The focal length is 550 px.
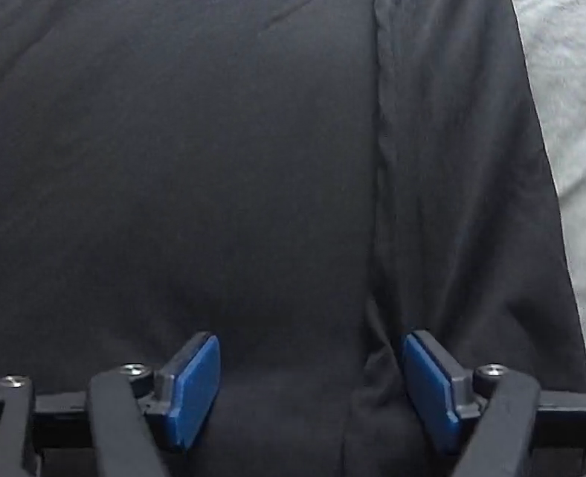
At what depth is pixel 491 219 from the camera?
0.564ft

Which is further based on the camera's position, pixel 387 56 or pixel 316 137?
pixel 387 56

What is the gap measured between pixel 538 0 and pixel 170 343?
242mm

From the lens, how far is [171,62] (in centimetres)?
24.8

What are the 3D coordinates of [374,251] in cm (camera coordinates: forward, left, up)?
(17.1, -2.5, -0.4)

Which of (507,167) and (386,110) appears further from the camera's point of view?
(386,110)

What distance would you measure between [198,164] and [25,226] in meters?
0.072

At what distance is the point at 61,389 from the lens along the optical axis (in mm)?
154

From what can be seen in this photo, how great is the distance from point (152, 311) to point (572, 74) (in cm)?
19.5

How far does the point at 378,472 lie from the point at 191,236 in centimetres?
10.1

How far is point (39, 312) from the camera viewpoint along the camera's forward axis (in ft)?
0.564

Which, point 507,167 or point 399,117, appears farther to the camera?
point 399,117

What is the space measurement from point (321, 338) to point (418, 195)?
0.198ft

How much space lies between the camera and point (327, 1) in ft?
0.869

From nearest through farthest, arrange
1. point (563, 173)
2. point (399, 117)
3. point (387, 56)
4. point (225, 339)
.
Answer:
point (225, 339), point (563, 173), point (399, 117), point (387, 56)

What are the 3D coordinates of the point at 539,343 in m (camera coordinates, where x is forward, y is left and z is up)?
(0.145, -0.070, -0.031)

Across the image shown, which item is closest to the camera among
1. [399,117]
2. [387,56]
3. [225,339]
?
[225,339]

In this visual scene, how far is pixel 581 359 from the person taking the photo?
140mm

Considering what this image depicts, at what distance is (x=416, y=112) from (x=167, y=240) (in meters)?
0.105

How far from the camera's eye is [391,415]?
5.34 inches

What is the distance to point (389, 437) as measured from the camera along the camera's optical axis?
0.419 ft

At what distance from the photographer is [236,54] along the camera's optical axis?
0.245m

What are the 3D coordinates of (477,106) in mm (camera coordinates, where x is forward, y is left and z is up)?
(203, -72, 51)
